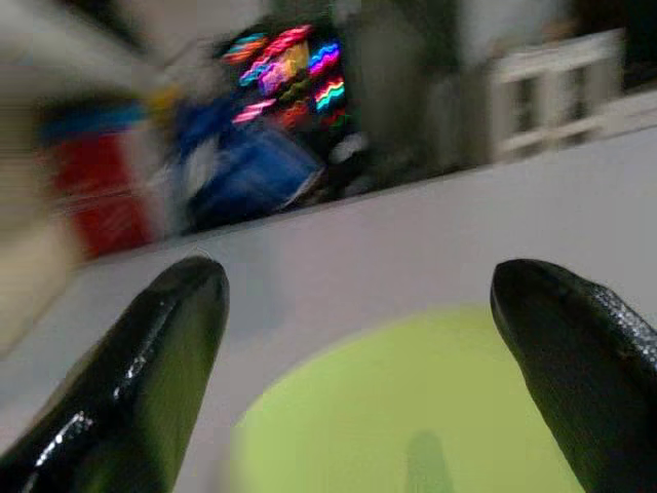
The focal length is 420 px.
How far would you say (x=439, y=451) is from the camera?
164mm

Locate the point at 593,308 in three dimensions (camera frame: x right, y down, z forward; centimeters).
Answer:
(4.5, 1.1, 7.0)

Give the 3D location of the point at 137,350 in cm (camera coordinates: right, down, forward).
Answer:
(-2.8, 1.6, 6.1)

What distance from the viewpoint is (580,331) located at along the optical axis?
2.77 inches

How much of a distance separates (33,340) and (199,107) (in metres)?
0.545

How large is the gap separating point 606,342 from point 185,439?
0.241 feet

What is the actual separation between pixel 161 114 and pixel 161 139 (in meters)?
0.068

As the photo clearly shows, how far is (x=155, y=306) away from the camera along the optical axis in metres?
0.069

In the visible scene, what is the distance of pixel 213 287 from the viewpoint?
0.090 meters

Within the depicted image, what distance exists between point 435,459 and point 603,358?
11.7cm

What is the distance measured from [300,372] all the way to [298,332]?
0.206 ft

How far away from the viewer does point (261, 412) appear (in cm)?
21.6

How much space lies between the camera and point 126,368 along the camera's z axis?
0.058 meters

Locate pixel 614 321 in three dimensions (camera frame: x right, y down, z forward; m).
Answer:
(0.046, 0.013, 0.067)

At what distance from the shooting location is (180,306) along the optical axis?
0.238 ft

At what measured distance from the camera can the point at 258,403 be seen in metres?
0.223

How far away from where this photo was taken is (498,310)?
0.100 meters
